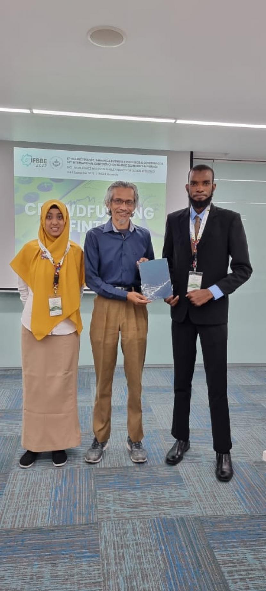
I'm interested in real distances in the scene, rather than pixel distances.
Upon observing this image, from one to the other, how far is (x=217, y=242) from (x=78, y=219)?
250 centimetres

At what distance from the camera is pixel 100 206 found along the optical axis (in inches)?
170

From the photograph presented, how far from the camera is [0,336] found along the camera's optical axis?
438cm

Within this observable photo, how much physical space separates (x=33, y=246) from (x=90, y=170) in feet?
7.49

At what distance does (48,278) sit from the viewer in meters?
2.17

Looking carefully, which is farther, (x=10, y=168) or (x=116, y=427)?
(x=10, y=168)

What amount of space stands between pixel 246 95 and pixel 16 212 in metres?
2.62

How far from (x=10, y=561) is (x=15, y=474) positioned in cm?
67

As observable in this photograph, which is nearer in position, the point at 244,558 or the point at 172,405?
the point at 244,558

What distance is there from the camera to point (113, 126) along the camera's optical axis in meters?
3.36

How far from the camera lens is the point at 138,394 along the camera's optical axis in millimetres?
2344

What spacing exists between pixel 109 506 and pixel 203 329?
1049 mm

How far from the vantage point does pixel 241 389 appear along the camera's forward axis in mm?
3922

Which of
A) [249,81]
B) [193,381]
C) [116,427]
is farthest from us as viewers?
[193,381]

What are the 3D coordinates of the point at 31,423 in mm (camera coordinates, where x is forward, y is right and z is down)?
(2309, -604, 763)

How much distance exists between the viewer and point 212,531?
1814mm

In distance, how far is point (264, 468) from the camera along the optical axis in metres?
2.39

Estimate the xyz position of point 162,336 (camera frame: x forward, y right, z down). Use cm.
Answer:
(460, 35, 49)

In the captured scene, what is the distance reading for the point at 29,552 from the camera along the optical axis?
1671 mm

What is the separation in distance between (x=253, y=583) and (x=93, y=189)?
12.1ft

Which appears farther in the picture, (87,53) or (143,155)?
(143,155)

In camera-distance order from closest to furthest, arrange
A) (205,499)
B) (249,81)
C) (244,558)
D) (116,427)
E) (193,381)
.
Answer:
(244,558)
(205,499)
(249,81)
(116,427)
(193,381)

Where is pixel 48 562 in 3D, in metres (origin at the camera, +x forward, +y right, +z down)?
(1.62, -0.35, 1.12)
